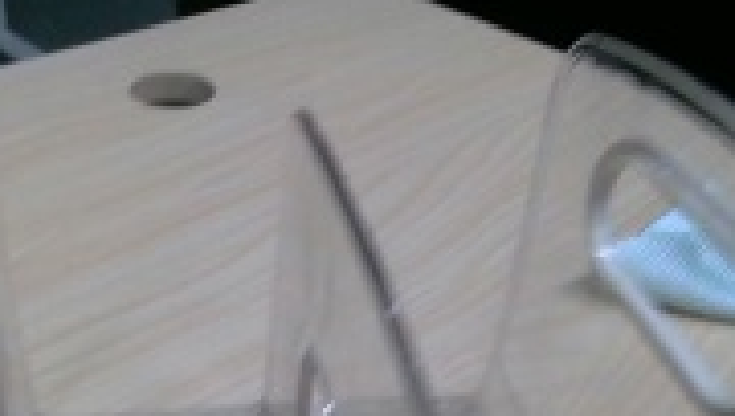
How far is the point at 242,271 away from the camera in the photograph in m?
0.376

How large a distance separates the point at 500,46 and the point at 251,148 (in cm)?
23.1

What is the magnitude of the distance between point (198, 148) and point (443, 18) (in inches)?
10.44

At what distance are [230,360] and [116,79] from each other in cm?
25.1

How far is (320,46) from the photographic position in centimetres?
59.3

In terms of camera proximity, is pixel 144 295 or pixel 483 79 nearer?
pixel 144 295

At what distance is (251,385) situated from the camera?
0.320 m

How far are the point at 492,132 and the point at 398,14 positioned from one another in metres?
0.179

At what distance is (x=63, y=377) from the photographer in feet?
1.017

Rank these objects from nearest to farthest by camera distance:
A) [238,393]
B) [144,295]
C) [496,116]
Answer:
[238,393], [144,295], [496,116]

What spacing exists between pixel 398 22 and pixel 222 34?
12.9 centimetres

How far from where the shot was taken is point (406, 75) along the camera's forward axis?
1.855 ft

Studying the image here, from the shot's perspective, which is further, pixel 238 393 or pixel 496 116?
pixel 496 116

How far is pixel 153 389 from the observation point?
1.018ft

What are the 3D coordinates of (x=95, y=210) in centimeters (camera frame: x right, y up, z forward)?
(-12.6, -0.1, 40.3)

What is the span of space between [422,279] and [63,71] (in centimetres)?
27.0

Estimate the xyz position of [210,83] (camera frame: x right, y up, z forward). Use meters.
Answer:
(-0.094, 0.073, 0.529)

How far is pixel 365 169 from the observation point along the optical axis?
0.461 metres

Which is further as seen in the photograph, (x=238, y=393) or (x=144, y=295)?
(x=144, y=295)

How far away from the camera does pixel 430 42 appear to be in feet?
2.025

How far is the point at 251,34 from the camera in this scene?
0.600 metres

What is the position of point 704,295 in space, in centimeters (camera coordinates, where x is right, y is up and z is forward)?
(14.0, -3.7, 38.0)

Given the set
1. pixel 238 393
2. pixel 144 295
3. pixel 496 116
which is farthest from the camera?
pixel 496 116
